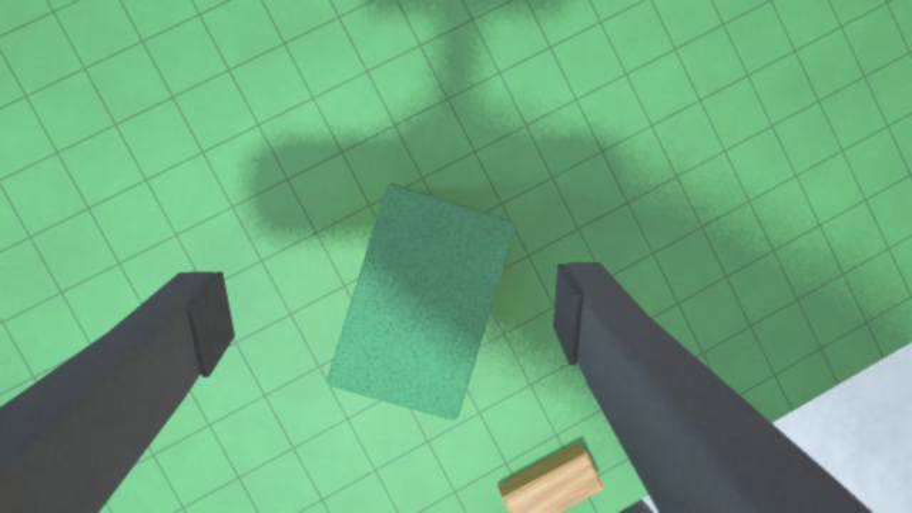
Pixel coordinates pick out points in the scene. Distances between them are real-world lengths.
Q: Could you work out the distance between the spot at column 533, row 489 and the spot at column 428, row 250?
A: ~130 mm
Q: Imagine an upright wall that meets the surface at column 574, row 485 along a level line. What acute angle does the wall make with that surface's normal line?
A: ~0°
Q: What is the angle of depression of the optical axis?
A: ~85°
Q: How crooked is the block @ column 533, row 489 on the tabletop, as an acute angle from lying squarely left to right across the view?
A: ~26°
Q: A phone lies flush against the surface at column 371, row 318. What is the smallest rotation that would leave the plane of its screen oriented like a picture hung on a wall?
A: ~90°
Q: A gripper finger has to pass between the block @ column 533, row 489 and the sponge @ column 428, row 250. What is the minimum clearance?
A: ~52 mm
